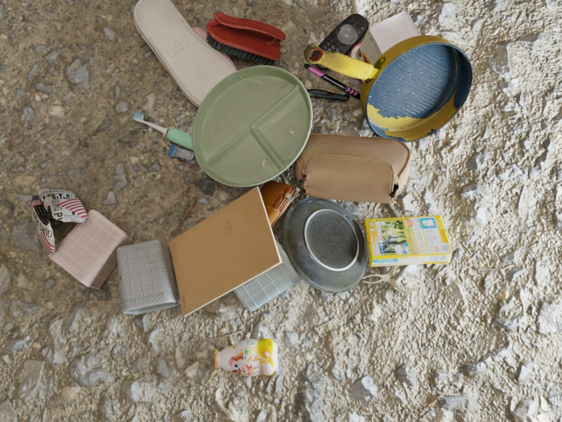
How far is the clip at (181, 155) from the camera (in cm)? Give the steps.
Opposite edges: (167, 151), (196, 160)
True size parallel to the image plane ≈ 5.7 cm
Size in the image = √((196 - 167)² + (160 - 151)²) = 30 px
Focal length ≈ 540 px
Distance from the camera = focal length · true size / size in the image = 540 · 5.7 / 30 = 102.6 cm
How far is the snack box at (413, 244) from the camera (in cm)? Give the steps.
Opposite edges: (367, 243), (448, 239)
True size parallel to the image plane ≈ 14.4 cm
Size in the image = √((448 - 367)² + (243 - 239)²) = 81 px
Distance from the camera = focal length · true size / size in the image = 540 · 14.4 / 81 = 96.0 cm
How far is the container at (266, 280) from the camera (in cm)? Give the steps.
Opposite edges: (236, 295), (289, 260)
True size parallel to the image plane ≈ 11.2 cm
Size in the image = √((289 - 236)² + (295 - 260)²) = 64 px
Distance from the camera = focal length · true size / size in the image = 540 · 11.2 / 64 = 94.5 cm
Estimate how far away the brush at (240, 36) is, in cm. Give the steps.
Opposite edges: (205, 26), (280, 49)
True size parallel to the image plane ≈ 14.5 cm
Size in the image = √((280 - 205)² + (49 - 26)²) = 78 px
Distance from the camera = focal length · true size / size in the image = 540 · 14.5 / 78 = 100.4 cm
